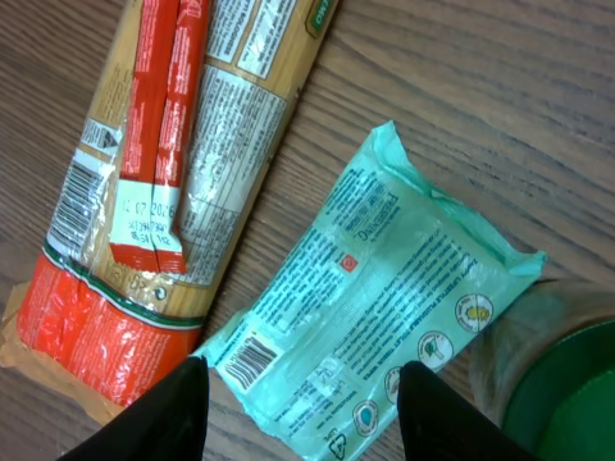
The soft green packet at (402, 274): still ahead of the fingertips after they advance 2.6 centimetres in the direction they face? yep
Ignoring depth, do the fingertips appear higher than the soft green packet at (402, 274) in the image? nope
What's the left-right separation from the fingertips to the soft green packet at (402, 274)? 3.4 centimetres right
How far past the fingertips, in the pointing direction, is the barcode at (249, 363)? approx. 5.6 centimetres
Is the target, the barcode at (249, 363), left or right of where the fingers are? left
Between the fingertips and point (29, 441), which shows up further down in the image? point (29, 441)
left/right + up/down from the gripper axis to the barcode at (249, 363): 2.3 centimetres left, then 4.5 centimetres down
